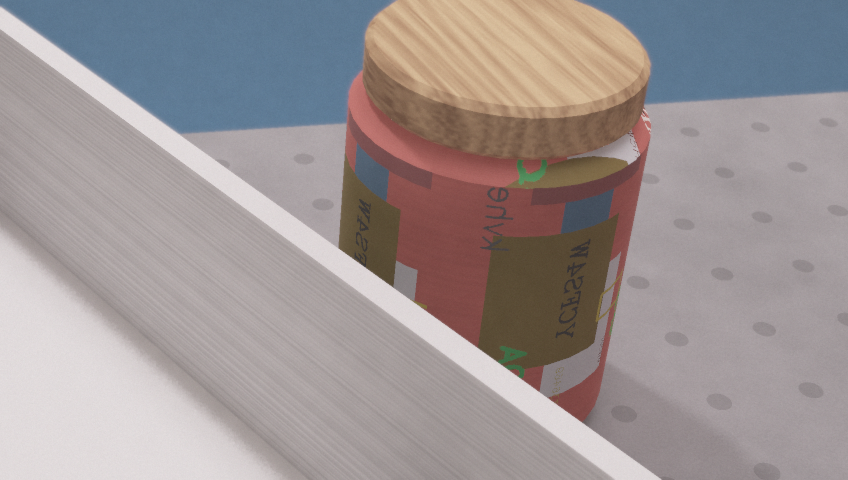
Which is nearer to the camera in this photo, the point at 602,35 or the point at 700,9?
the point at 602,35

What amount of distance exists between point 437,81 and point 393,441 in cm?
9.0

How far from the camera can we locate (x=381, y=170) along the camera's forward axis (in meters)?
0.379

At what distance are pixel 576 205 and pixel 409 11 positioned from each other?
0.072 metres

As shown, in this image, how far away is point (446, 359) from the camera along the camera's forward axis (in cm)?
33.8

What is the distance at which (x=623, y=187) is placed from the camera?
1.256 ft

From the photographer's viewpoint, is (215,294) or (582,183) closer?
(582,183)

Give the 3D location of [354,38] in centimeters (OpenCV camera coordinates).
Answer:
(-10.7, -31.0, 226.8)

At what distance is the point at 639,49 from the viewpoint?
0.391 metres

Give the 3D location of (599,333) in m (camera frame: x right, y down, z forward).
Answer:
(0.049, 0.026, 0.411)

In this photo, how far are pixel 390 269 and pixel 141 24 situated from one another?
6.332 ft

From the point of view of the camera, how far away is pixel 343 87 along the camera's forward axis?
213.2 cm

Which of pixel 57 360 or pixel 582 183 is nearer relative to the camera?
pixel 582 183

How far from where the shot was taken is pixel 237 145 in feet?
1.820

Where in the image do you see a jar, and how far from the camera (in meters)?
(501, 176), 0.365 meters

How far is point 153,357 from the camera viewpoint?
44.1 cm

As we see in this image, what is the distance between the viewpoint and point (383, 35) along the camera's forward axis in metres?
0.384

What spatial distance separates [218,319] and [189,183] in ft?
0.131
